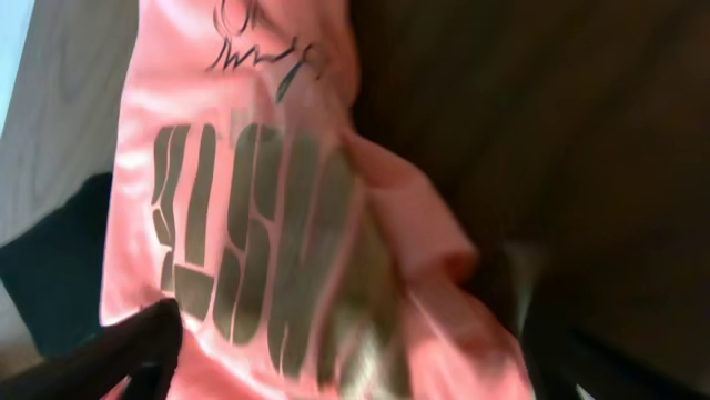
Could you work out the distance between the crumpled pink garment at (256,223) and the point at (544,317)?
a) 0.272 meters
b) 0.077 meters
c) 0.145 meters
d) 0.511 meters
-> b
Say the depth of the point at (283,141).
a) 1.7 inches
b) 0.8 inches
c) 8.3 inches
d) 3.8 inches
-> d
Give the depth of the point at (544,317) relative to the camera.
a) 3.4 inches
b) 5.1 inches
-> a
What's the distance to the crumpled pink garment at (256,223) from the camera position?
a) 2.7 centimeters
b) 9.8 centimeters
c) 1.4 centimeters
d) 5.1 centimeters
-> b
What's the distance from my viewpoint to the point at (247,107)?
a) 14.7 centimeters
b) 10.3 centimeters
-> b
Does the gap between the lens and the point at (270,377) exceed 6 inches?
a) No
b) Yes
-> a
